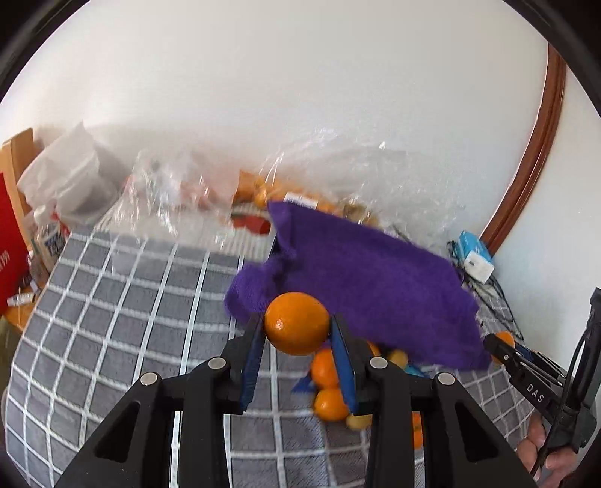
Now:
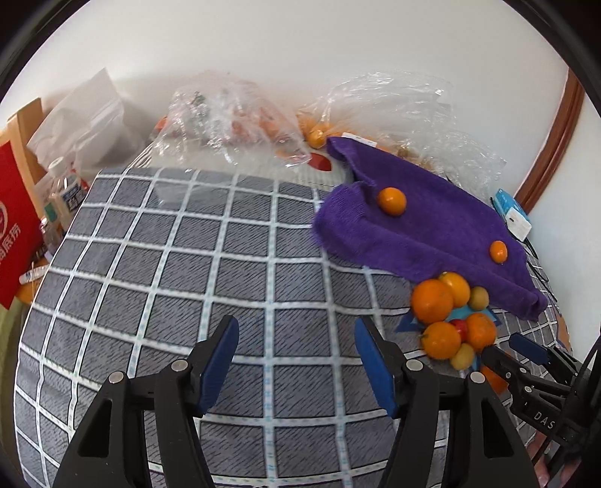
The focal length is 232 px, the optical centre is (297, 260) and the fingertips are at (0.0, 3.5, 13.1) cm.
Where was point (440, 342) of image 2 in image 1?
[330, 405]
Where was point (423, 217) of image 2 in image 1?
[356, 276]
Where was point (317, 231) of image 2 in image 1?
[228, 303]
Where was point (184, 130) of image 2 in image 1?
[138, 199]
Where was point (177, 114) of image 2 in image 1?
[134, 181]
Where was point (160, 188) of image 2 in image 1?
[116, 256]
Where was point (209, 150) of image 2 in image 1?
[157, 219]
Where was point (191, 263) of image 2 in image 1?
[133, 323]
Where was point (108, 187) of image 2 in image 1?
[78, 248]
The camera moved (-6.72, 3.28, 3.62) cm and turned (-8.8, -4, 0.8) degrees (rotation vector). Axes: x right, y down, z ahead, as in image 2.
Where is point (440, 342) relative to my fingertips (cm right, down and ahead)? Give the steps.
Match in image 1: (330, 405)
Lens distortion: too large to triangulate
Estimated depth ~ 14.0 cm
Right of the camera ~ 10.6 cm
Down from the camera ~ 6.1 cm
Offset = (right, down, depth) - fingertips = (10.6, 6.1, 14.0) - (0.0, 3.5, 13.1) = (10.6, 2.6, 0.9) cm
If I closed now, would that point be between the fingertips? no
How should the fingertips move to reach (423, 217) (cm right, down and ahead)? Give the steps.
Match in image 1: (356, 276)
Lens distortion: too large to triangulate
Estimated depth ~ 27.3 cm
Right of the camera ~ 16.9 cm
Down from the camera ~ -5.8 cm
Offset = (right, down, depth) - fingertips = (16.9, -5.8, 27.3) - (0.0, 3.5, 13.1) = (16.9, -9.3, 14.2) cm
If I closed now, would that point be between the fingertips? no
